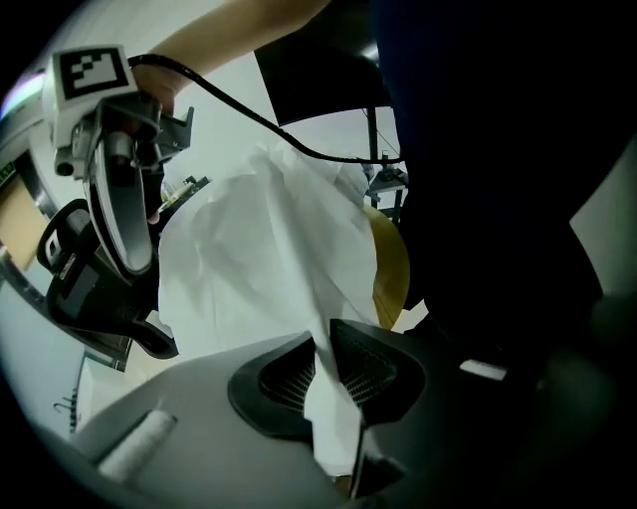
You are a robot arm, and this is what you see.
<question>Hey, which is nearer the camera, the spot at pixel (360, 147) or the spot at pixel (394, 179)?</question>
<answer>The spot at pixel (394, 179) is the nearer one.</answer>
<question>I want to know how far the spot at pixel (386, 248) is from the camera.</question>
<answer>That's 333 millimeters.</answer>
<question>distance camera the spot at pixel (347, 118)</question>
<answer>836 millimeters, roughly.</answer>
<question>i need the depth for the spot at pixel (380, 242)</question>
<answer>348 millimeters from the camera.</answer>
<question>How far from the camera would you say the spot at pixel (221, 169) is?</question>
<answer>I'd estimate 1044 millimeters.</answer>
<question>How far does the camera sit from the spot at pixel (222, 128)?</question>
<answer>I'd say 811 millimeters.</answer>
